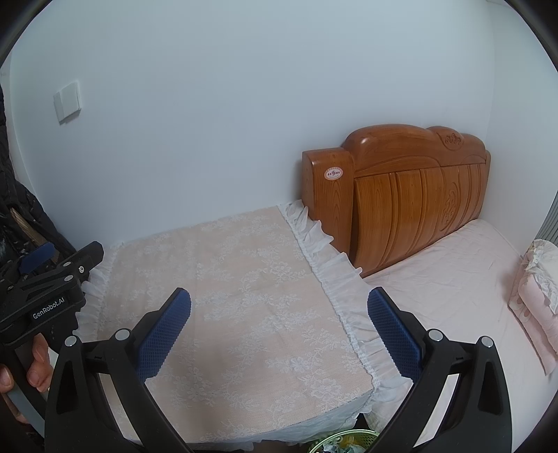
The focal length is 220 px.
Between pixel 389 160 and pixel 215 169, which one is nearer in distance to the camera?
pixel 215 169

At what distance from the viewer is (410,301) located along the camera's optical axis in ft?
2.35

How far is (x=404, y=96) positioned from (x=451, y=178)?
468 millimetres

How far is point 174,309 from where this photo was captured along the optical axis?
8.7 cm

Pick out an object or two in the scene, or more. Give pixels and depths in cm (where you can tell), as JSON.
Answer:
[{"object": "carved wooden headboard", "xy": [412, 194], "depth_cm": 68.8}, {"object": "folded pink quilt", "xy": [533, 307]}, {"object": "pink-sheeted bed", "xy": [453, 296], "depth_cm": 69.2}]

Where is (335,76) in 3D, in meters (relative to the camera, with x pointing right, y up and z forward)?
(0.166, 0.444, 0.494)

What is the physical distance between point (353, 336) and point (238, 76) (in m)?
0.64

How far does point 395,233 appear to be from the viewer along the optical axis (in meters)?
0.73

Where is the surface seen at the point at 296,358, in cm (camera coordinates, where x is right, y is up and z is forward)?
(3.4, -23.1, 33.8)

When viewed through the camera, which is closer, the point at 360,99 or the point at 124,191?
the point at 124,191

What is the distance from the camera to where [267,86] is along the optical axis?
1.543 ft

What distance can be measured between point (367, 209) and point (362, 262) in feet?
0.70

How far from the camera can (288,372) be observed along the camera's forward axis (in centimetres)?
31.6

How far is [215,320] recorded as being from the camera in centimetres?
40.6

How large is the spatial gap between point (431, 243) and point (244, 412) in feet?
3.69

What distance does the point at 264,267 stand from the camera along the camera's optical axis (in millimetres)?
516

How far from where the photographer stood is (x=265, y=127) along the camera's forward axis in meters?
0.54

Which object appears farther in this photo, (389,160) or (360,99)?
(389,160)
